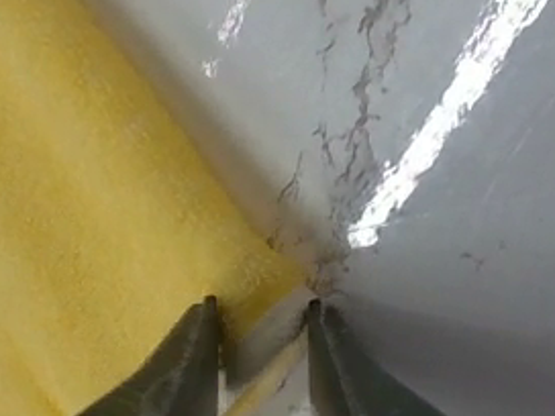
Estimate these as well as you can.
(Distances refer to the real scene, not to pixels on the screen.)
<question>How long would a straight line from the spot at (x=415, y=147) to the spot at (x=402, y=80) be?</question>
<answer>1.1 cm</answer>
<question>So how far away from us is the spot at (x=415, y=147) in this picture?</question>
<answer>Depth: 13.4 cm.</answer>
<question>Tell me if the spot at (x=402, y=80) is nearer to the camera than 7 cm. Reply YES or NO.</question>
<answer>NO.</answer>
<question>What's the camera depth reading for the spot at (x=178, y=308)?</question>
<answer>Looks like 16.7 cm.</answer>
